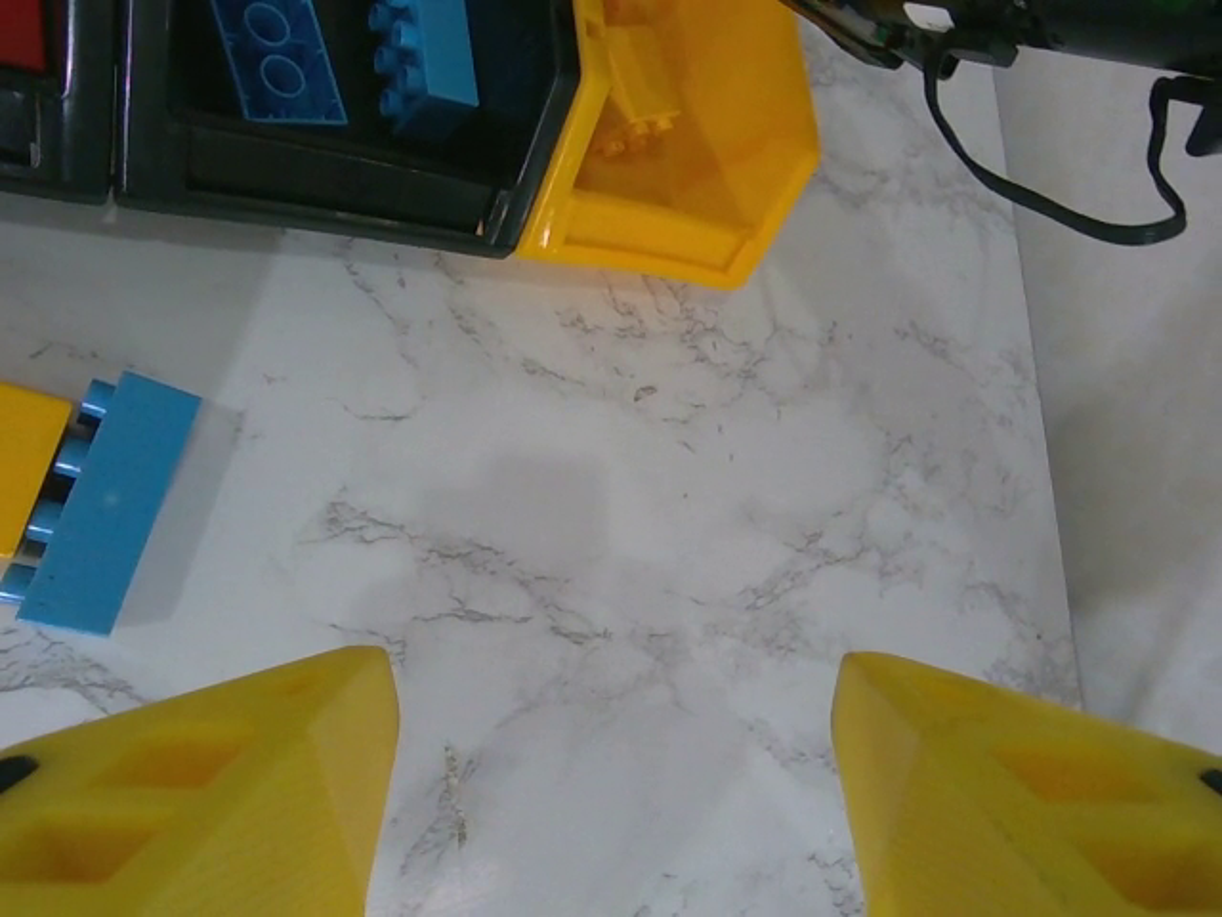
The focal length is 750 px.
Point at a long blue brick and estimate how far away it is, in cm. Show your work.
Position in the image: (105, 501)
Opposite edges: (48, 625), (148, 379)
Apparent size = √((148 − 48)² + (625 − 379)²) = 266 px
True size ≈ 6.3 cm
Depth = focal length × true size ÷ apparent size = 750 × 6.3 ÷ 266 = 17.8 cm
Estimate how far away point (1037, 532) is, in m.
0.556
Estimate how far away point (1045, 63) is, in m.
0.620
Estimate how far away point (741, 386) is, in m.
0.375
